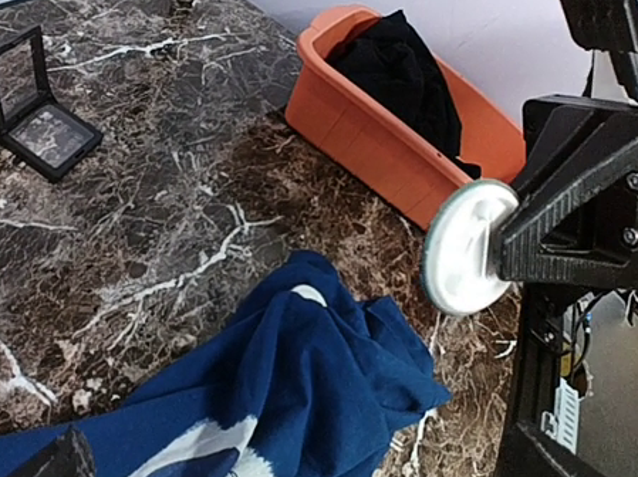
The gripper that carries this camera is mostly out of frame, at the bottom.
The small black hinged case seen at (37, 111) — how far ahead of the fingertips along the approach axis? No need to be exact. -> 33 cm
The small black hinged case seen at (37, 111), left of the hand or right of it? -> Left
